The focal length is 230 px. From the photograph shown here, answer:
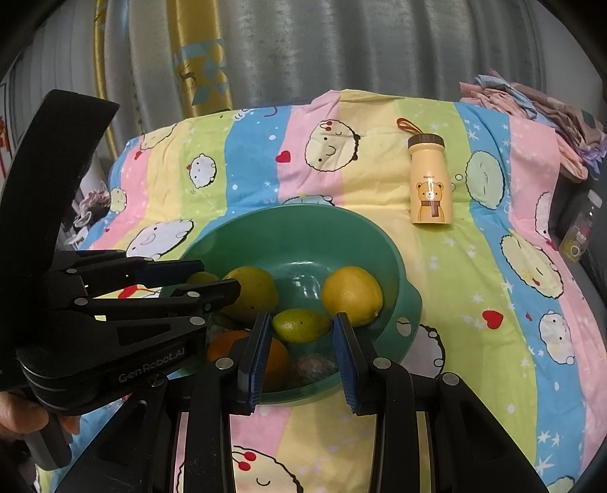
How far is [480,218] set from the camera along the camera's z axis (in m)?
0.329

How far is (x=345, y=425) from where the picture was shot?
0.467 ft

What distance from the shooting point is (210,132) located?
421 mm

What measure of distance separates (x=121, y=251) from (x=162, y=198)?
434 mm

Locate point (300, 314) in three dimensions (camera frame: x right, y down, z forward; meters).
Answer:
(-0.001, 0.028, 0.116)

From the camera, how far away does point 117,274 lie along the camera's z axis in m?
0.118

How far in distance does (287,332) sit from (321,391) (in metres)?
0.037

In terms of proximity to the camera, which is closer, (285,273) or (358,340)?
(358,340)

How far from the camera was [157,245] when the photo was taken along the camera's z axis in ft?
1.272

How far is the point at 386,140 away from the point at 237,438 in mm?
442

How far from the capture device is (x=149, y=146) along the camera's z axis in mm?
471

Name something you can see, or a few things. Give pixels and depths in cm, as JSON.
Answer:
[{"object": "green bowl", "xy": [304, 224], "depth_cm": 25.7}, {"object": "green lime", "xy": [302, 325], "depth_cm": 11.2}, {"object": "yellow bear bottle", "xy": [431, 190], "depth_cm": 28.4}]

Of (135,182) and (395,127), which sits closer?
(395,127)

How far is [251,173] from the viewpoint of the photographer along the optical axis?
16.65 inches

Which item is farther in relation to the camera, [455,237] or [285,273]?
[455,237]

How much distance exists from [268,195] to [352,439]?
0.411m

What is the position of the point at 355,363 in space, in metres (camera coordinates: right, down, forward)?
(0.020, 0.039, 0.079)

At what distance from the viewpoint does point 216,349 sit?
0.515 feet
